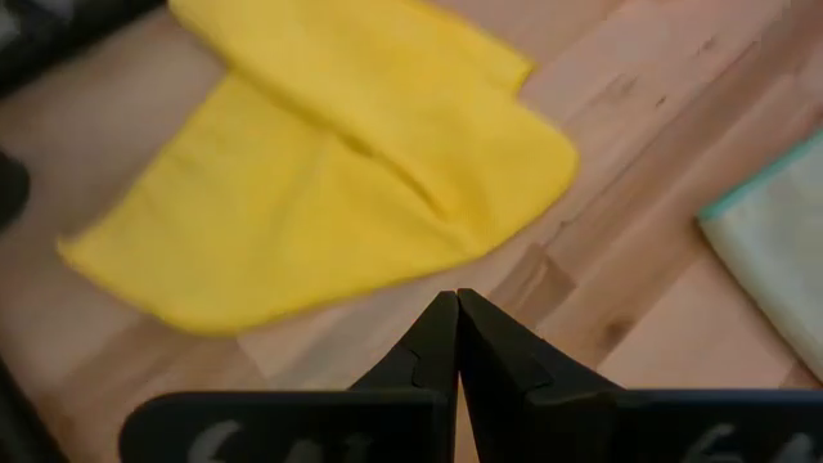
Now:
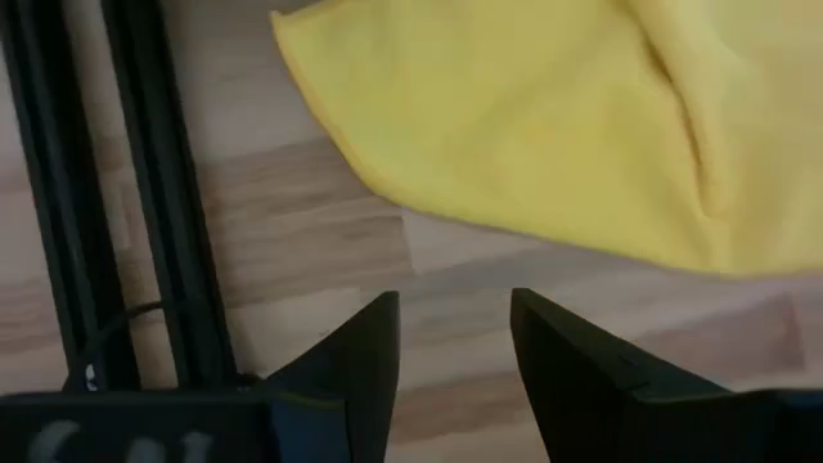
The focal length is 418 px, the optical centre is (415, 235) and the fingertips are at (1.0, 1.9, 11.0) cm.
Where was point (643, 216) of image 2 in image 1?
[408, 244]
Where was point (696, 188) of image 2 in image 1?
[429, 209]
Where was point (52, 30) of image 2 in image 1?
out of view
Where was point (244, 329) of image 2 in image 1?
out of view
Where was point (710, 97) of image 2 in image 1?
[401, 151]
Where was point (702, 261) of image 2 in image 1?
[461, 252]
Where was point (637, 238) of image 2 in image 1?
[413, 260]
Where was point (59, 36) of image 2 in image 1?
out of view
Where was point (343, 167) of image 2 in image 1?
[168, 331]
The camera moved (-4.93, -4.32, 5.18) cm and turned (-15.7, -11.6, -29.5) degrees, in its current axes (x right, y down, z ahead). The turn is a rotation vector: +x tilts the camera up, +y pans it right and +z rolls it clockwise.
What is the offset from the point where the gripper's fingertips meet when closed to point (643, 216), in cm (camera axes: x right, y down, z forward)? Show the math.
In image 1: (408, 244)
Lens distortion: small
With the camera's turn undone = (408, 244) rotated by (15.7, 11.6, 29.5) degrees = (518, 149)
Parallax in x = 518 - 643 = -125 px
Pixels from centre = 518 - 415 = 103 px
Depth = (focal length * move right - pixels from centre * move ahead) / parallax = (418 * (-4.93) - 103 * 5.18) / (-125) = (-2060.74 - 533.54) / (-125) = -2594.28 / (-125) = 20.8 cm
Right of the camera = (x - centre x) * depth / focal length = (643 - 415) * 20.8 / 418 = 11.3 cm
Down from the camera = (y - centre y) * depth / focal length = (216 - 235) * 20.8 / 418 = -0.9 cm
Offset = (right, down, depth) - fingertips = (11.3, -0.9, 20.8) - (1.0, 1.9, 11.0) = (10.3, -2.8, 9.8) cm
Is that point where the fingertips would close? no
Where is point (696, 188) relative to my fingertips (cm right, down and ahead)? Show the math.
In image 1: (429, 209)
Lens distortion: small
With the camera's turn undone = (429, 209) rotated by (15.7, 11.6, 29.5) degrees = (558, 125)
Parallax in x = 558 - 696 = -138 px
Pixels from centre = 558 - 415 = 143 px
Depth = (focal length * move right - pixels from centre * move ahead) / parallax = (418 * (-4.93) - 143 * 5.18) / (-138) = (-2060.74 - 740.74) / (-138) = -2801.48 / (-138) = 20.3 cm
Right of the camera ~ 13.8 cm
Down from the camera ~ -2.3 cm
Offset = (right, down, depth) - fingertips = (13.8, -2.3, 20.3) - (1.0, 1.9, 11.0) = (12.8, -4.2, 9.3) cm
Is that point where the fingertips would close? no
